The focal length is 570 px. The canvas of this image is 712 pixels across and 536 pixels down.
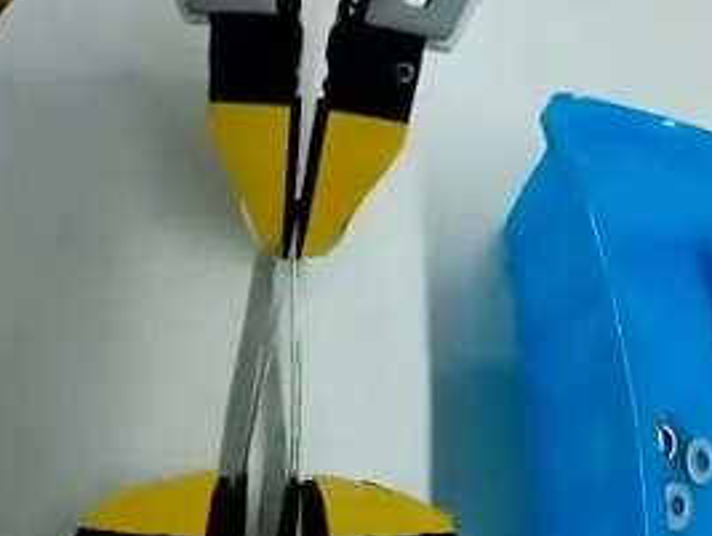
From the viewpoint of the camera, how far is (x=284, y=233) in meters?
0.153

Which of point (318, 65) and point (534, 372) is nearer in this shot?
point (534, 372)

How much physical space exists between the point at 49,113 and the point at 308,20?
122mm

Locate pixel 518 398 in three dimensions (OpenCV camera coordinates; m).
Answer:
(0.048, 0.038, 0.157)

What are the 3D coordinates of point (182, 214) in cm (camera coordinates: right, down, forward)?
(-5.3, -1.6, 16.7)

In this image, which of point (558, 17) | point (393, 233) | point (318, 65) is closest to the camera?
point (393, 233)

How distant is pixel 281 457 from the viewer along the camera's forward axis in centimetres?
13.5

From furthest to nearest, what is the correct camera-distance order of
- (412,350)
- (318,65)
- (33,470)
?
(318,65)
(412,350)
(33,470)

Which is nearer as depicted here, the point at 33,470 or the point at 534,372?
the point at 33,470

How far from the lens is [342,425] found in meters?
0.143

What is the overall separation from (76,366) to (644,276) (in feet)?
0.625

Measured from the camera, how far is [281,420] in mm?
140

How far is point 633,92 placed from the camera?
0.263 metres

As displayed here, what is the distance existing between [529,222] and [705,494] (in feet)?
0.359

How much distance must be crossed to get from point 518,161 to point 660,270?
7.1 cm

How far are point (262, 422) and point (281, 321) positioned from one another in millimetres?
30

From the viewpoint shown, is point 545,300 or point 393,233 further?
point 393,233

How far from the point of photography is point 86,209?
0.161 metres

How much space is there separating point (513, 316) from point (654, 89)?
190mm

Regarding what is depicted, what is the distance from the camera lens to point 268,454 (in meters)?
0.134

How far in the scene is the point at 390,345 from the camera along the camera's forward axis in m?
0.158

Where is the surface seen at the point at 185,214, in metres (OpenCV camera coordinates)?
(-0.052, -0.016, 0.168)

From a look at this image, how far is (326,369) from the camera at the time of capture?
0.494 ft
